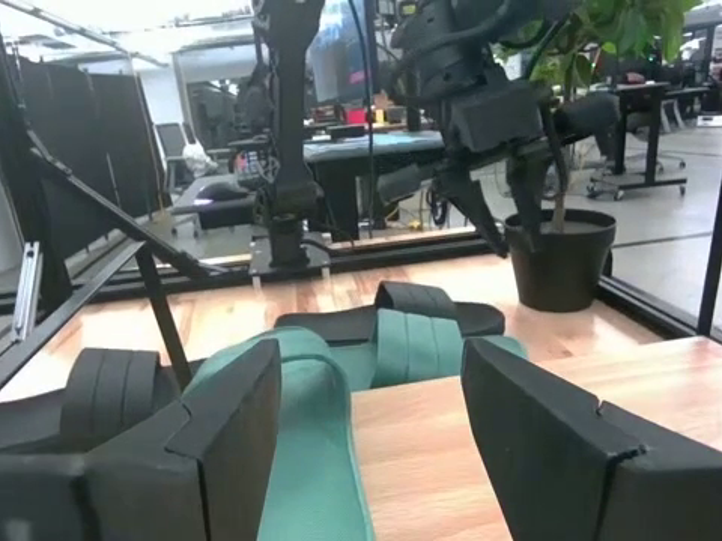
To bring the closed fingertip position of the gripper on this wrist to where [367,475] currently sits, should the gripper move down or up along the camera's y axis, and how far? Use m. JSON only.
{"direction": "down", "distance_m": 0.101}

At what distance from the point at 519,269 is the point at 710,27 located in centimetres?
534.3

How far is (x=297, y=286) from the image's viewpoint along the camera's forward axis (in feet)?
2.405

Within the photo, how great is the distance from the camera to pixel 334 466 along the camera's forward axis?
28.0cm

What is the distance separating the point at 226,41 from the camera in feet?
13.266

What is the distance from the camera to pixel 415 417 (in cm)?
33.3

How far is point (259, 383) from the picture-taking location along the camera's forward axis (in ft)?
0.267

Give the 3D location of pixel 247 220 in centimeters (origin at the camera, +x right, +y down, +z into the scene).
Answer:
(-26.8, -11.8, 113.4)

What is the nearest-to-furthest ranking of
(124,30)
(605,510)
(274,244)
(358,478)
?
(605,510) < (358,478) < (274,244) < (124,30)

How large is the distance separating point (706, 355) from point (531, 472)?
378 millimetres

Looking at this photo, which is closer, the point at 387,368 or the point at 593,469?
the point at 593,469

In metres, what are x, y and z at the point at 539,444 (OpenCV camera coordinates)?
(0.027, 0.027, 0.077)

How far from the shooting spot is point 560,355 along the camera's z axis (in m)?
0.484

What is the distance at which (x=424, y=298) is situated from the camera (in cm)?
51.3

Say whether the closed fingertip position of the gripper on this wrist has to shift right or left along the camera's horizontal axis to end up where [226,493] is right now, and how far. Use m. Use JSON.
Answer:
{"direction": "left", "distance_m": 0.021}

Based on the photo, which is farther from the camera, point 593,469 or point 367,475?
point 367,475

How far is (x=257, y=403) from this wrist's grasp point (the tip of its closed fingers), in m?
0.035

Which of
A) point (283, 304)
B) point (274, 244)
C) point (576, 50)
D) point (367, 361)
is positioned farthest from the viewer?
point (274, 244)

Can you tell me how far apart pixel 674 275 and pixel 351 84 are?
100.26 inches

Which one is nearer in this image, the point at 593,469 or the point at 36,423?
the point at 593,469

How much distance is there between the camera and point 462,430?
317mm

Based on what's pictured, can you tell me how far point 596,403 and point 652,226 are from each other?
4066 millimetres

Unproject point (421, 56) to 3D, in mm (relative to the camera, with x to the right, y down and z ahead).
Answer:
(47, -166, 383)

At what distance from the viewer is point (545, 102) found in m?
0.333

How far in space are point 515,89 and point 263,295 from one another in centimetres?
47.1

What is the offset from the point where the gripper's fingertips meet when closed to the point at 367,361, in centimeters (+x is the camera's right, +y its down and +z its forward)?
(0.3, 6.3, 33.5)

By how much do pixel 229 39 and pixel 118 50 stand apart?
3.056 feet
